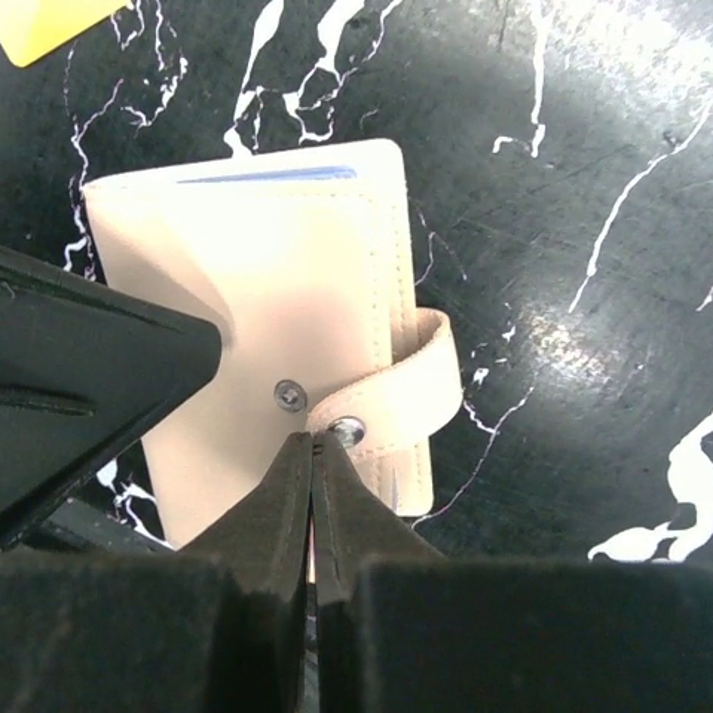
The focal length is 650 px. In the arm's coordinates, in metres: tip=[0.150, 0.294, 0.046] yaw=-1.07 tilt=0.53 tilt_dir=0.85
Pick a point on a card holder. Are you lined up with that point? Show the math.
Card holder: pixel (274, 256)
Going straight down, the gripper lands at: (334, 389)
Error right in the picture ≈ -0.011 m
Error up in the picture ≈ 0.041 m
Picture right, in the arm's axes = (cos(yaw), sin(yaw)) = (cos(-1.07), sin(-1.07)) = (0.480, -0.877)
Picture up, in the arm's axes = (-sin(yaw), cos(yaw)) = (0.877, 0.480)
Move = error right * picture right + error up * picture up = -0.011 * (0.480, -0.877) + 0.041 * (0.877, 0.480) = (0.031, 0.029) m
New position = tip + move = (0.150, 0.294) + (0.031, 0.029) = (0.181, 0.323) m
Distance to move = sqrt(0.031^2 + 0.029^2) = 0.042 m
Lined up (within 0.02 m)? 0.042 >= 0.02, so no
